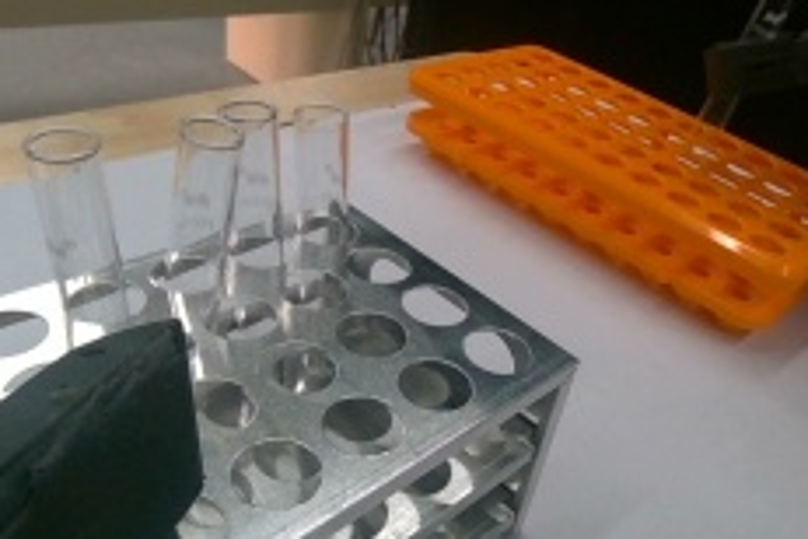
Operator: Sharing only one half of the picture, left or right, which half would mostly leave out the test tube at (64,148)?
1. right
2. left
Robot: 1.
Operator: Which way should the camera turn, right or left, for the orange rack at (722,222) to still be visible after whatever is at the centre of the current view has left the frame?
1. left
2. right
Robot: 2.
